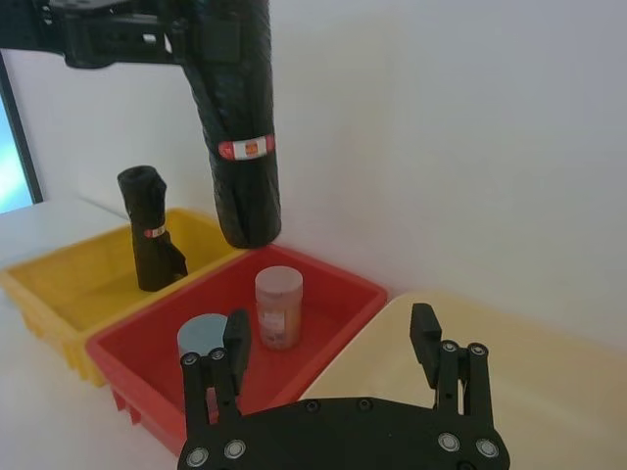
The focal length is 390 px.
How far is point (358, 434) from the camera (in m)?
0.103
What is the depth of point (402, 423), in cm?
10.6
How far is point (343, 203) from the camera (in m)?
0.445
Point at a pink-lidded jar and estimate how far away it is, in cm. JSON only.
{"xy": [277, 283], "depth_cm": 39.5}
